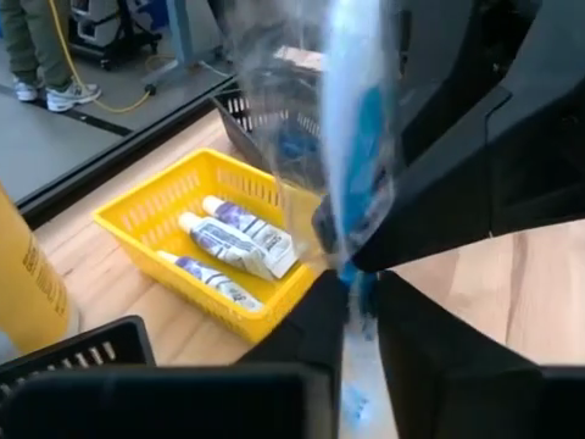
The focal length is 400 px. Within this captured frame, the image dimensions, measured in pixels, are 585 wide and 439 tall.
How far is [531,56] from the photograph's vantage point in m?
0.086

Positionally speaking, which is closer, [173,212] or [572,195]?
[572,195]

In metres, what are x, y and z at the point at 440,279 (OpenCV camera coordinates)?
(0.120, 0.049, 0.311)

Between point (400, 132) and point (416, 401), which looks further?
point (400, 132)

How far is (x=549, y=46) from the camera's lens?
8.3 cm

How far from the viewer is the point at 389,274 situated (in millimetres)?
99

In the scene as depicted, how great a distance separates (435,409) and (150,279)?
288mm

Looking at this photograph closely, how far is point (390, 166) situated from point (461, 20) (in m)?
0.051

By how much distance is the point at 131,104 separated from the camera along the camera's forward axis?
90.63 inches

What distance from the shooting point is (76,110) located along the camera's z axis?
224.1cm

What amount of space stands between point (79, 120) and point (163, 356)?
88.49 inches

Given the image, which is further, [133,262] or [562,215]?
[133,262]

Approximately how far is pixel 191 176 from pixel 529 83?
0.959 feet

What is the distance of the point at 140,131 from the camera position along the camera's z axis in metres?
0.443

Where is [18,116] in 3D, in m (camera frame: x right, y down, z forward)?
(-1.438, -0.543, 2.188)

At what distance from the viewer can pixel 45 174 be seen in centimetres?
181.4

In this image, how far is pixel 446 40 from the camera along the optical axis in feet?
0.344
